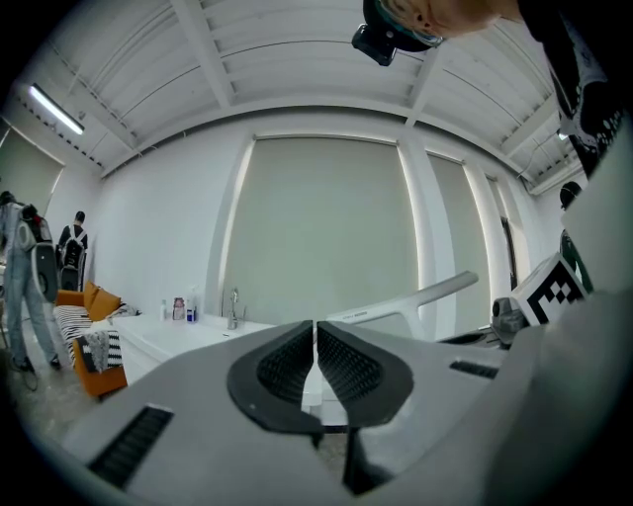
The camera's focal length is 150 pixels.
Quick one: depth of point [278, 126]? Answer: About 1294 mm.
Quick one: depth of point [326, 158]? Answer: About 1325 mm.
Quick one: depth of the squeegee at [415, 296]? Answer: About 185 mm.
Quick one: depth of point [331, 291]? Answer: About 1052 mm.
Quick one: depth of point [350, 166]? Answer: About 1304 mm.
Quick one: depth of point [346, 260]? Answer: About 1101 mm.
